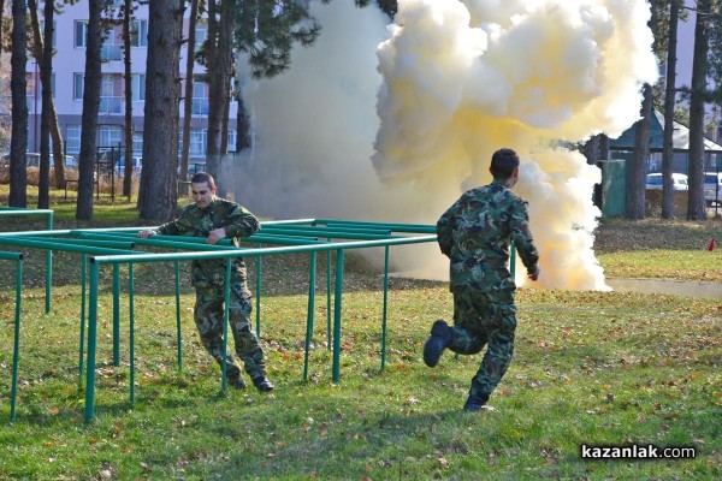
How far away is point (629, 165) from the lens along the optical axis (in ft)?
132

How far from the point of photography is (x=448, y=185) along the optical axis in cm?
2178

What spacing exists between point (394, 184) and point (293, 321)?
872 centimetres

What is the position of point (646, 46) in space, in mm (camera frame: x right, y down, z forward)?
(4875, -3315, 19438)

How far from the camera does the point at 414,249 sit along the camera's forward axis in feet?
73.4

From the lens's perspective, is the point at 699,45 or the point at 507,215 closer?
the point at 507,215

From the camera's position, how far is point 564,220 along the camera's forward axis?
1970cm

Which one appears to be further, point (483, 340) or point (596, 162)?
point (596, 162)

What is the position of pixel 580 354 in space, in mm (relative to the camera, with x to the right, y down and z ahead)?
(2302, 1192, 11945)

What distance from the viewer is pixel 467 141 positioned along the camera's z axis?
20.6 m

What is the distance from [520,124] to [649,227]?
15473 mm

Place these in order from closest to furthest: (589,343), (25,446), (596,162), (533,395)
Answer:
(25,446) → (533,395) → (589,343) → (596,162)

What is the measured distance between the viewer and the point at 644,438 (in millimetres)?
7918

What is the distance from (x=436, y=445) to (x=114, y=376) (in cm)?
351

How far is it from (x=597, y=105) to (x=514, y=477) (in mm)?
13559

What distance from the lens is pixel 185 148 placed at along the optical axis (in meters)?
39.5

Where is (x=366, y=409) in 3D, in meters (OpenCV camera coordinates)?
(0.04, 1.29, 8.68)

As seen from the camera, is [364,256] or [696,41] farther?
[696,41]

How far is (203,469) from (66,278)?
1062 cm

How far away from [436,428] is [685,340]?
18.4ft

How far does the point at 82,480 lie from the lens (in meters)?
6.87

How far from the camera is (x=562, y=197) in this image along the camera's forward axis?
19.6 metres

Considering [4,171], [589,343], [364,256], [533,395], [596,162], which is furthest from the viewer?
[4,171]
